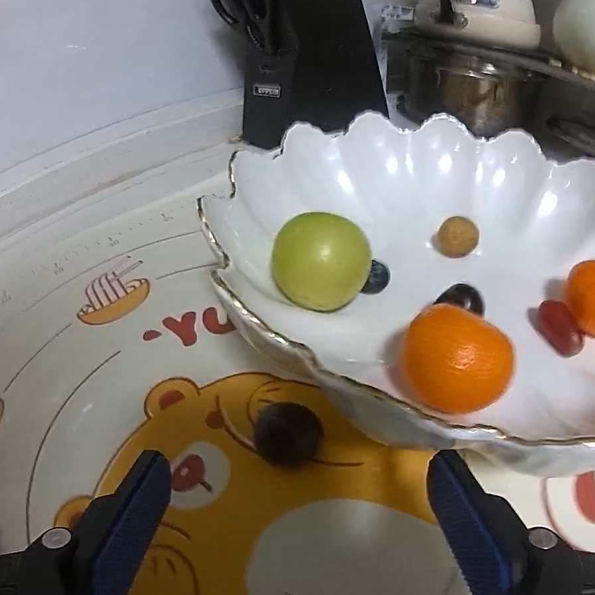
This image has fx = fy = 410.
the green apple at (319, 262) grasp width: 4.7cm.
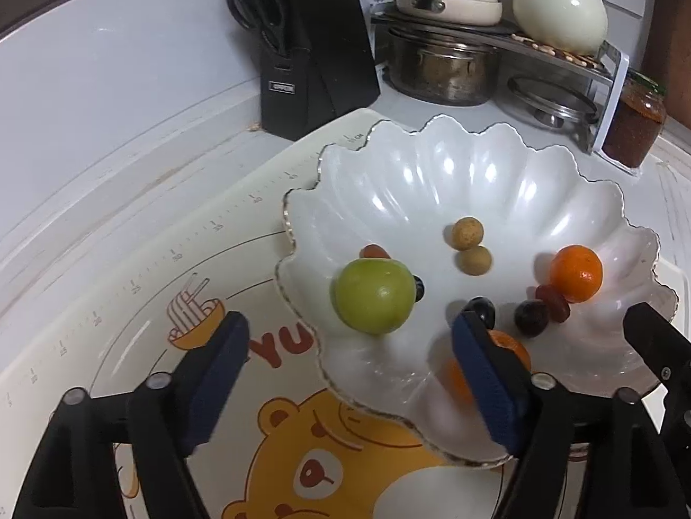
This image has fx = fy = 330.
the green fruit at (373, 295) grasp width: 5.0cm.
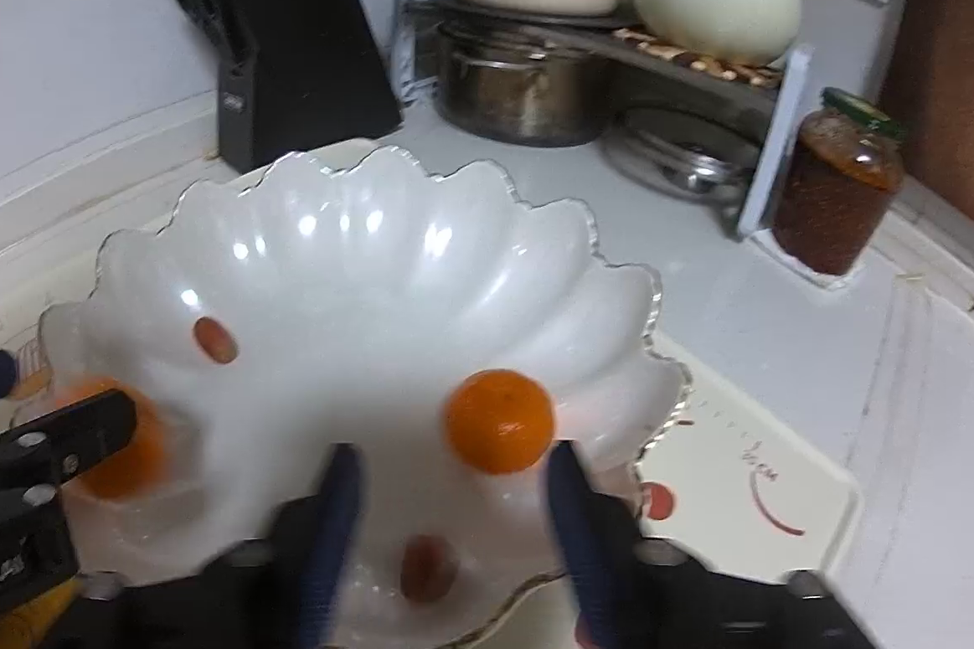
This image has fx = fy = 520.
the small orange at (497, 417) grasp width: 4.5cm.
